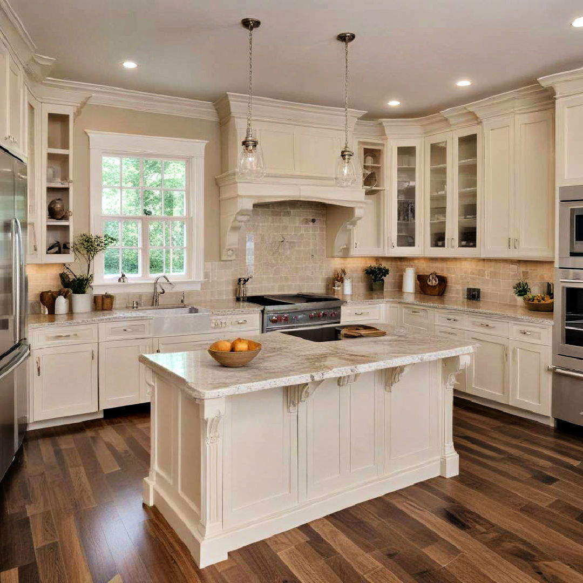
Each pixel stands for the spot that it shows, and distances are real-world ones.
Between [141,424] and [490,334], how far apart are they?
3208 millimetres

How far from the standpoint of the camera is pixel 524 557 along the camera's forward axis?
2.60 metres

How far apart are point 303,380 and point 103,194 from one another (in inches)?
138

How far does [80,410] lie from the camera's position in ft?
14.9

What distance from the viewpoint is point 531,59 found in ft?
13.8

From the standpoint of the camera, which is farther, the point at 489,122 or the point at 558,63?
the point at 489,122

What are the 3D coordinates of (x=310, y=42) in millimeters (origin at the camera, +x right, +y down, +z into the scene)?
(132, -1767, 3836)

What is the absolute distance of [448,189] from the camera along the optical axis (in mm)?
5824

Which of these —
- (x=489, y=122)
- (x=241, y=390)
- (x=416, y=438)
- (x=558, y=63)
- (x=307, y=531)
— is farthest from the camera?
(x=489, y=122)

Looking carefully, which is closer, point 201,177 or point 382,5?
point 382,5

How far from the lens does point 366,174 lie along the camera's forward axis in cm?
621

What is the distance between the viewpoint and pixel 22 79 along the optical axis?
3.91 metres

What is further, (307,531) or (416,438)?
(416,438)

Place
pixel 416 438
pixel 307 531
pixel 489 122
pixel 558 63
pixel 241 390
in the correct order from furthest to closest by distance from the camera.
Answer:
1. pixel 489 122
2. pixel 558 63
3. pixel 416 438
4. pixel 307 531
5. pixel 241 390

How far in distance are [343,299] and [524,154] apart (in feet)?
7.46

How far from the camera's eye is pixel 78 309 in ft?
15.9

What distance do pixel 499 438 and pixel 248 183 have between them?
3158 mm

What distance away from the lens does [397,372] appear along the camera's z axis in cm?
320

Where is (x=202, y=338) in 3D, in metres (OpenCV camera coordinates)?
(-0.81, 0.43, 4.96)

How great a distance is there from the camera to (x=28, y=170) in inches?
173

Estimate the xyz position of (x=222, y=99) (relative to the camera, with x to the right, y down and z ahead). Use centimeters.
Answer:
(-67, -185, 520)

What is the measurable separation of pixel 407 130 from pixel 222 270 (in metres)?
2.63

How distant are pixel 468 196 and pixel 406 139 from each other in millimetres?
1057
